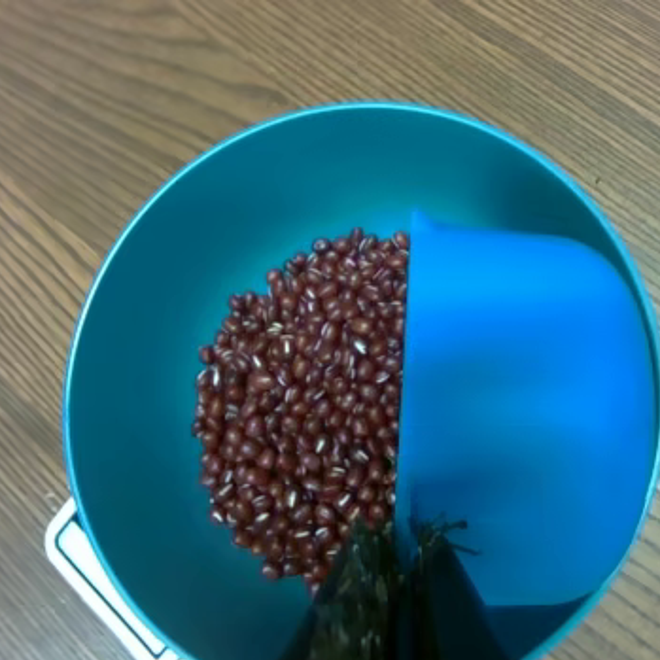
How far does the small blue scoop extend at its longest in m? No need to be exact.

0.07 metres.

distance camera the small blue scoop
Report lengths in m. No need to be exact.

0.10 metres.

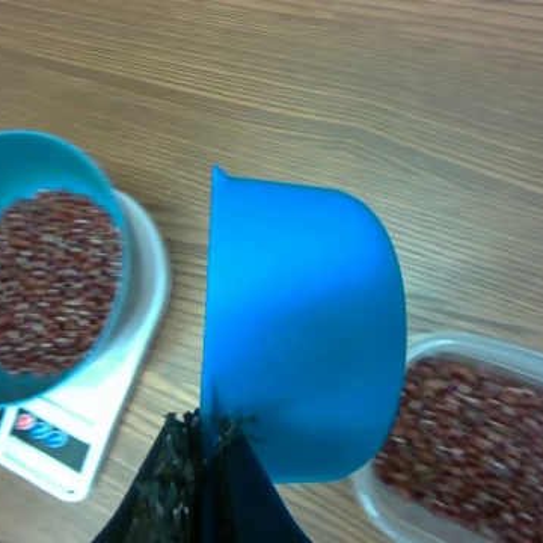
How far does the blue scoop seen at (303,362) extend at its longest in m? No need to be exact.

0.07 metres.

distance camera the white scale
Report lengths in m. No need to be exact.

0.36 metres.

